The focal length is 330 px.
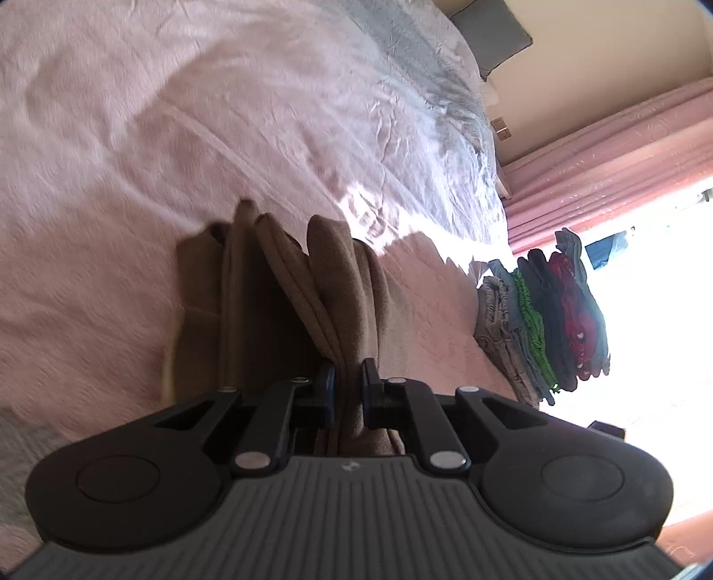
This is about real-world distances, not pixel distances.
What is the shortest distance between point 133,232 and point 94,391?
0.319ft

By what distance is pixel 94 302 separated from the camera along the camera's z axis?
138 millimetres

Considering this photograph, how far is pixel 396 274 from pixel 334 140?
0.188 m

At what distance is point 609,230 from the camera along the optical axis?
4.171 ft

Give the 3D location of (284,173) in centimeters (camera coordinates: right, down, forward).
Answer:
(-6.2, -10.5, 29.8)

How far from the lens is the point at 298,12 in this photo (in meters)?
0.438

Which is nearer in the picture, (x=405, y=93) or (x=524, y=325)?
(x=524, y=325)

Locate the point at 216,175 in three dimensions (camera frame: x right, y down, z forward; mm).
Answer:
(-104, -85, 236)

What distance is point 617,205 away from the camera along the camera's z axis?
1.210 meters

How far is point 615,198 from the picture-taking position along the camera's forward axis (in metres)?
1.231

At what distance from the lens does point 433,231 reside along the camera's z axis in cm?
56.6

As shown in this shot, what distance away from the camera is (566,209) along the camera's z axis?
1.421 meters

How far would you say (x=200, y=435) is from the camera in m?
0.065

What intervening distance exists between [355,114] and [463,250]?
0.373 m

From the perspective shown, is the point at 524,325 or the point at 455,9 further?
the point at 455,9

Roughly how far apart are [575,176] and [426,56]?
1.109m

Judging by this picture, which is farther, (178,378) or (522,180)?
(522,180)

